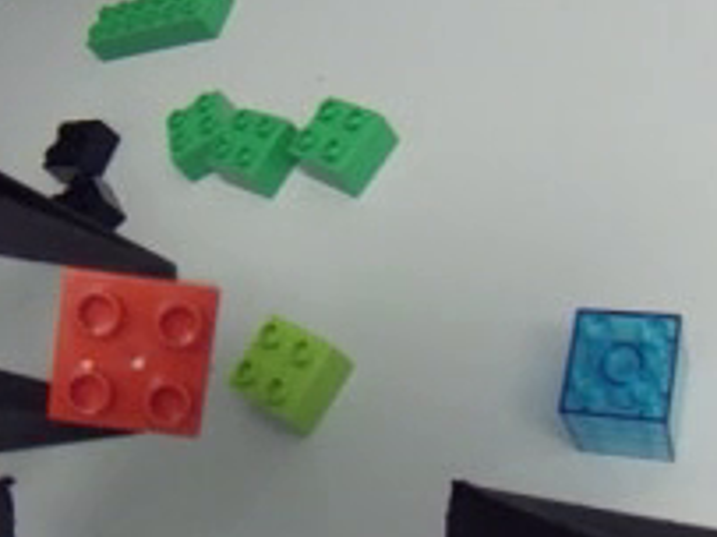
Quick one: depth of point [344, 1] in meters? ~0.400 m.
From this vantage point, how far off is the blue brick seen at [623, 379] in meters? ~0.207 m.
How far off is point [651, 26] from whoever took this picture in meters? ~0.306 m.
